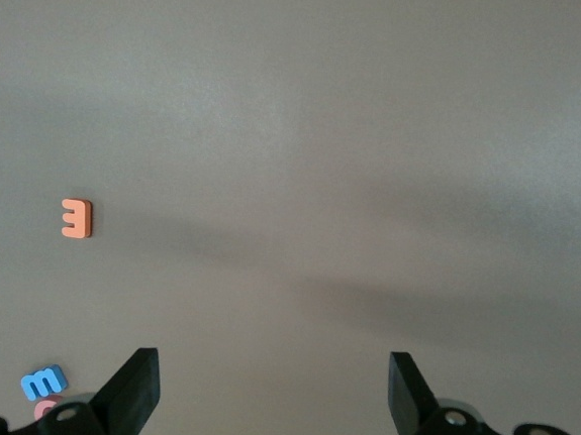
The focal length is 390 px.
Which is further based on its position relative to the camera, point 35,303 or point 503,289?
point 35,303

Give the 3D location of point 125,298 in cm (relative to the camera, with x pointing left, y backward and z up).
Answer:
(14.0, -33.5, -6.9)

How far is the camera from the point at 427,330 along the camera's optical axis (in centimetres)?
30.6

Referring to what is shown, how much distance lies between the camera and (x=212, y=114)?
0.986 feet

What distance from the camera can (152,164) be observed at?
313mm

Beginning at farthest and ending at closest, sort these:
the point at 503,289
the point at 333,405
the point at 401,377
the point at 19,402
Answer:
the point at 19,402, the point at 333,405, the point at 503,289, the point at 401,377

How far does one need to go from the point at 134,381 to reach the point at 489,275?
26.1 centimetres

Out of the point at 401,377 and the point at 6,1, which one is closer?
the point at 401,377

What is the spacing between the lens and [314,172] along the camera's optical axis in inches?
11.72

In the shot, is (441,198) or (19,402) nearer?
(441,198)

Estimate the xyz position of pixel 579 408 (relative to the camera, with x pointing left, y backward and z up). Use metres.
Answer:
(-0.229, -0.301, -0.151)

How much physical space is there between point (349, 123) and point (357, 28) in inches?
2.61

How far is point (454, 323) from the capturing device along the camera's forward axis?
30.2 cm

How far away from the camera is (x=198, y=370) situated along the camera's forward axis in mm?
337

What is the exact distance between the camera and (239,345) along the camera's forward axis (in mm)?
328

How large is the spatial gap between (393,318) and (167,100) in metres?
0.245

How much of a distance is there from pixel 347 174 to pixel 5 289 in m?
0.314

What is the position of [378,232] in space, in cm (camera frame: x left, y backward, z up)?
(-6.7, -29.9, -1.2)

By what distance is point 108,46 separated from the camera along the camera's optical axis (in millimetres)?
302

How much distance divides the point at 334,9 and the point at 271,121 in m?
0.090

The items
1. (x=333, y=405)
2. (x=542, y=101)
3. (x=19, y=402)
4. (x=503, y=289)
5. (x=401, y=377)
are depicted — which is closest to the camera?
(x=401, y=377)

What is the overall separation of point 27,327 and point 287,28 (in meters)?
0.338

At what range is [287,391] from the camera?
0.330 meters
